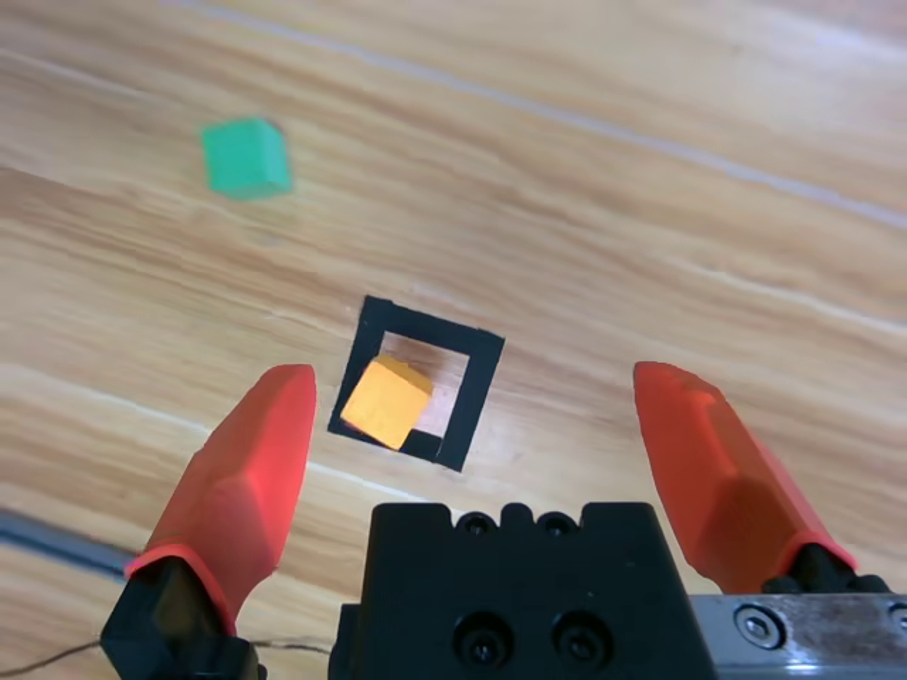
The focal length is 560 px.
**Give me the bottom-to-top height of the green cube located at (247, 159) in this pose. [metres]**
0.041 m

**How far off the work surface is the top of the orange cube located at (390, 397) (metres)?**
0.081 m

